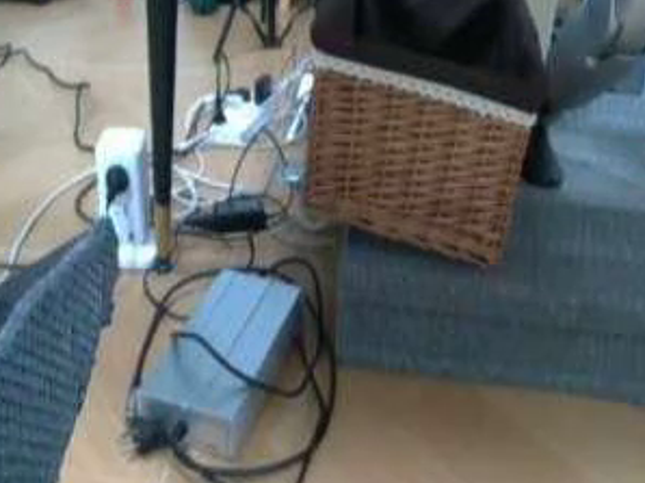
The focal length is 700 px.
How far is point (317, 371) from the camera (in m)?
0.984
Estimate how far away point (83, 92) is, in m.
1.729
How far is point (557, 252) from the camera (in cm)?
103.5
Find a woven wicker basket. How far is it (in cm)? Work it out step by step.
Pixel: (416, 163)
Edges: (310, 135), (515, 189)
Size in the image = √((515 - 310)² + (189 - 135)²) = 212 px
True size ≈ 28.5 cm
Depth = focal length · true size / size in the image = 700 · 28.5 / 212 = 94.1 cm
